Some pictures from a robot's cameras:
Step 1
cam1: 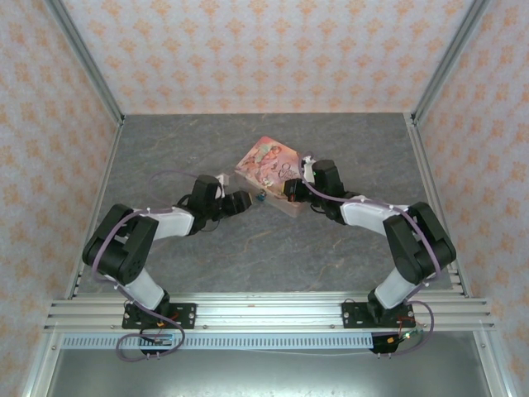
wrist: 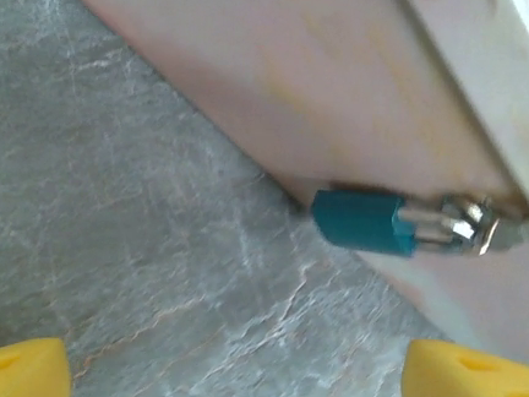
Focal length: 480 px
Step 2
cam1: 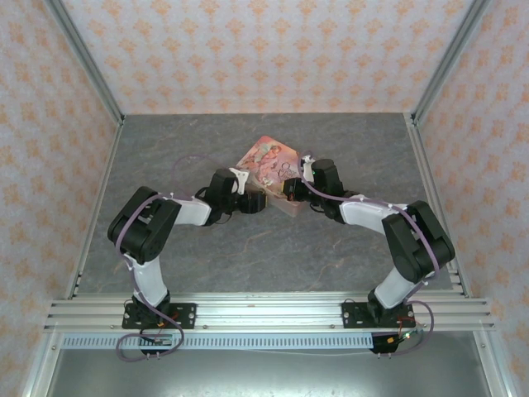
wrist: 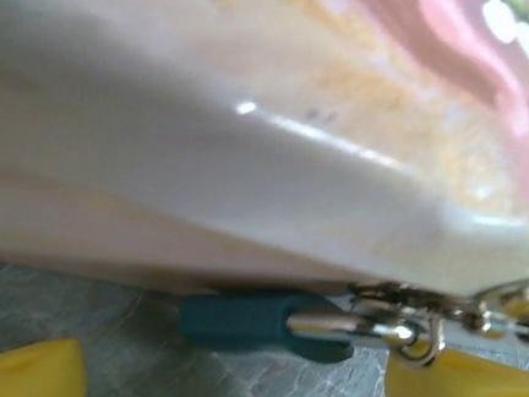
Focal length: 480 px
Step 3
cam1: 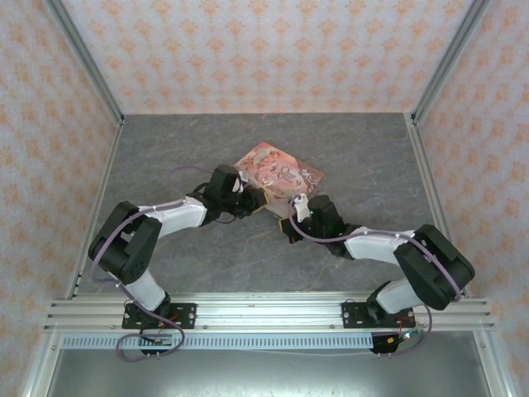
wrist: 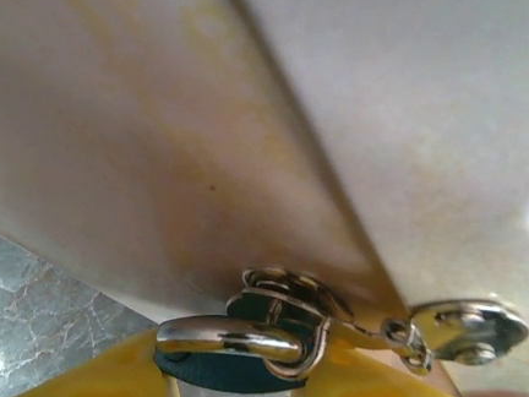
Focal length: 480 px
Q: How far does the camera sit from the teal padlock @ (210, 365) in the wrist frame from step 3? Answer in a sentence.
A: From the lens, the teal padlock @ (210, 365) in the wrist frame from step 3 is about 73 millimeters away.
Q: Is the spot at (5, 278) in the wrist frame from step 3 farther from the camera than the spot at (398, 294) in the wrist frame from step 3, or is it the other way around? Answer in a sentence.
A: Between the spot at (398, 294) in the wrist frame from step 3 and the spot at (5, 278) in the wrist frame from step 3, the one that lies farther from the camera is the spot at (5, 278) in the wrist frame from step 3.
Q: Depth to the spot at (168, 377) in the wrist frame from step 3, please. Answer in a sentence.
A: From the lens, the spot at (168, 377) in the wrist frame from step 3 is about 75 millimeters away.
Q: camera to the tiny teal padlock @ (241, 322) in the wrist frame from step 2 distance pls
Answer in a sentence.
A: The camera's distance to the tiny teal padlock @ (241, 322) in the wrist frame from step 2 comes out to 81 millimeters.
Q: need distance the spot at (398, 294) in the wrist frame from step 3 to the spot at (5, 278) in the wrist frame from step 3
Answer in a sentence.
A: The distance from the spot at (398, 294) in the wrist frame from step 3 to the spot at (5, 278) in the wrist frame from step 3 is 110 millimeters.
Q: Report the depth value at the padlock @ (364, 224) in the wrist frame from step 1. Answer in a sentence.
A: Looking through the camera, the padlock @ (364, 224) in the wrist frame from step 1 is about 134 millimeters away.
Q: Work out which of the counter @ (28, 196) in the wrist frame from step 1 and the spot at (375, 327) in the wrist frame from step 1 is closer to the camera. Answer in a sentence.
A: Comparing how far the counter @ (28, 196) in the wrist frame from step 1 and the spot at (375, 327) in the wrist frame from step 1 are from the camera, the nearer is the counter @ (28, 196) in the wrist frame from step 1.
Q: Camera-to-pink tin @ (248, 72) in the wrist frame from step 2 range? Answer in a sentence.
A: By my estimate, the pink tin @ (248, 72) in the wrist frame from step 2 is 30 millimeters from the camera.
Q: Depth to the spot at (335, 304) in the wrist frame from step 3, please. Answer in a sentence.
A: The spot at (335, 304) in the wrist frame from step 3 appears at a camera distance of 73 millimeters.
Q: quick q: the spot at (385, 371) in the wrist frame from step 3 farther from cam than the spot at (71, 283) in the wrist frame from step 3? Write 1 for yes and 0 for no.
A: 0
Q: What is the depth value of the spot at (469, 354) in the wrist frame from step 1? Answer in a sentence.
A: The camera is separated from the spot at (469, 354) in the wrist frame from step 1 by 86 millimeters.
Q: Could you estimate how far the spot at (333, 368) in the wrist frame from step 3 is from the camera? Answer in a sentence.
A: The spot at (333, 368) in the wrist frame from step 3 has a depth from the camera of 77 millimeters.
